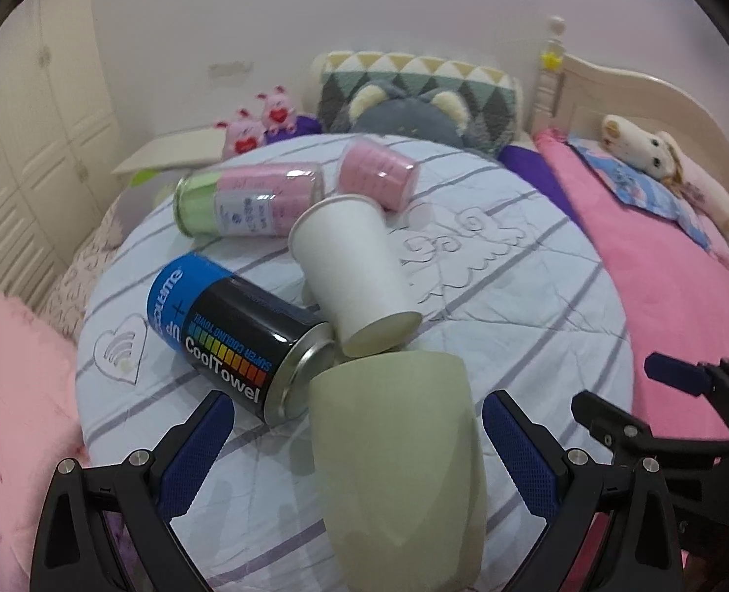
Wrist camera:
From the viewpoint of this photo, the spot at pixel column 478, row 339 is 20 cm away.
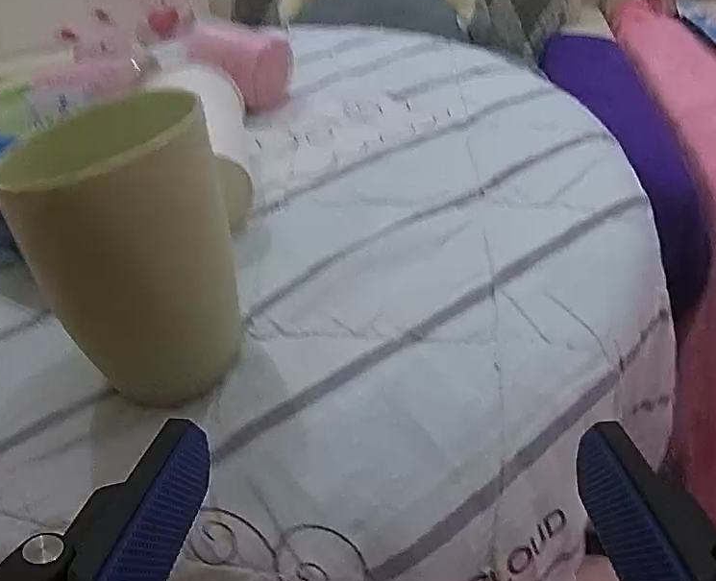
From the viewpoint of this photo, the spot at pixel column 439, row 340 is 23 cm away.
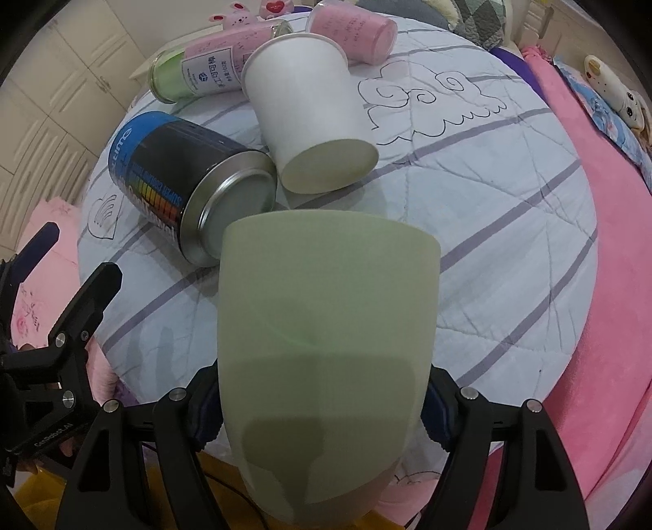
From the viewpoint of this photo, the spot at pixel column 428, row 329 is 7 cm away.
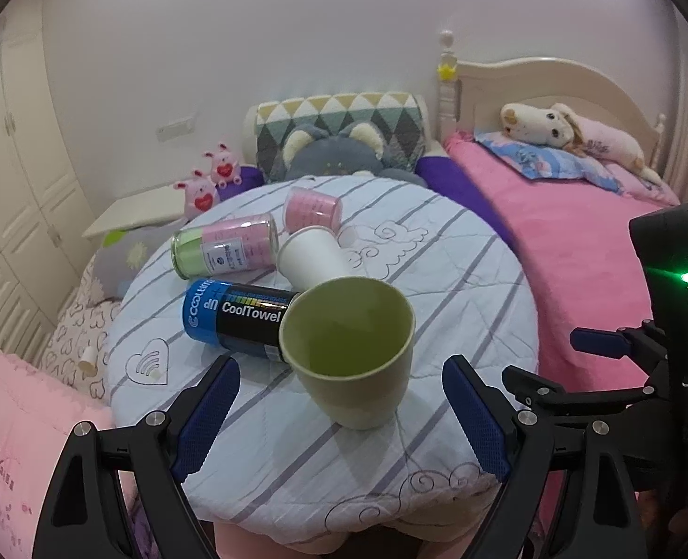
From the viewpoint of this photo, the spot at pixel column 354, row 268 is 35 cm away.
